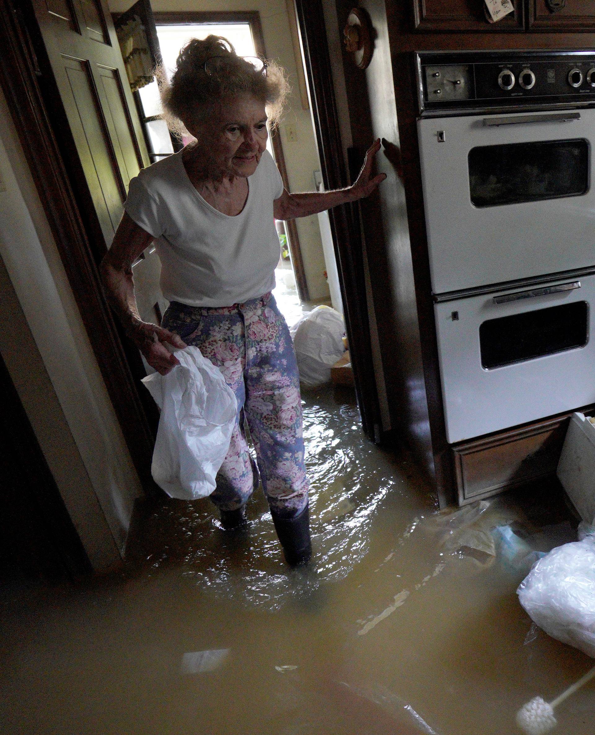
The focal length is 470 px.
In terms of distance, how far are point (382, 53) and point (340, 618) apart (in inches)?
60.4

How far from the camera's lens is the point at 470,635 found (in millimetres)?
1203

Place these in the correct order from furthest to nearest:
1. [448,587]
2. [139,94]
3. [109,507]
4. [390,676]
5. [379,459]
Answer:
[139,94], [379,459], [109,507], [448,587], [390,676]

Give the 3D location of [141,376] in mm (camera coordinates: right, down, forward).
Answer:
(-623, 35, 1900)

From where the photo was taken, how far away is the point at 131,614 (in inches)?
56.5

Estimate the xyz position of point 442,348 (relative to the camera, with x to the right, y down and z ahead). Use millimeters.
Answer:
(436, -57, 1429)

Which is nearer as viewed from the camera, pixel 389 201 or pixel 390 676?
pixel 390 676

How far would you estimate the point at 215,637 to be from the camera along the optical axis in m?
1.32

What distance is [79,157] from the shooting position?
154 centimetres

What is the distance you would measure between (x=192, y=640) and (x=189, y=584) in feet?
0.70

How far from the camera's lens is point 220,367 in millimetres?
1297

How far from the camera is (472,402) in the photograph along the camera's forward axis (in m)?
1.51

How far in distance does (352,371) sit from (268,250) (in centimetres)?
119

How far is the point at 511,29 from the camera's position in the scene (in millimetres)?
1283

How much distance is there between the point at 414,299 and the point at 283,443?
58 centimetres

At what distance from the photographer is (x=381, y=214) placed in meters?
1.56

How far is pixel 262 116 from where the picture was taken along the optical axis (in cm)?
114

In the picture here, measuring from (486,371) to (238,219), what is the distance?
0.88 metres

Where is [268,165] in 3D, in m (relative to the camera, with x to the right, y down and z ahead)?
(-0.08, -0.57, 1.34)

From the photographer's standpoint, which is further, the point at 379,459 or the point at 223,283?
the point at 379,459

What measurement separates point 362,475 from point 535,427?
2.19 ft

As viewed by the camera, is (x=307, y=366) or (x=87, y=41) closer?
(x=87, y=41)

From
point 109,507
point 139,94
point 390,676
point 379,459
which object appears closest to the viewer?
point 390,676
